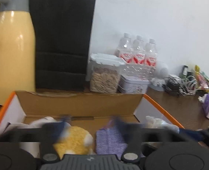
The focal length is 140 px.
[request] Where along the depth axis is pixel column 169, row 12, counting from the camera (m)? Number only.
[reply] 0.563
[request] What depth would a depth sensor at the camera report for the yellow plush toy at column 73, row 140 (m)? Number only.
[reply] 0.185
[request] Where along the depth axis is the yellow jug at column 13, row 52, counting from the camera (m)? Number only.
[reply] 0.266
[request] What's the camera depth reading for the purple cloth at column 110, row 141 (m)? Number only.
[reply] 0.242
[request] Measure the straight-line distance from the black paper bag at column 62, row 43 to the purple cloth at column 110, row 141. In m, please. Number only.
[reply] 0.332
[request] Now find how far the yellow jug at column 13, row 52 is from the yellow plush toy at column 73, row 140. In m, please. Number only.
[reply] 0.247
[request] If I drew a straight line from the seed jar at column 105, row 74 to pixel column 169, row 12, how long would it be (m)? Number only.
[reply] 0.471
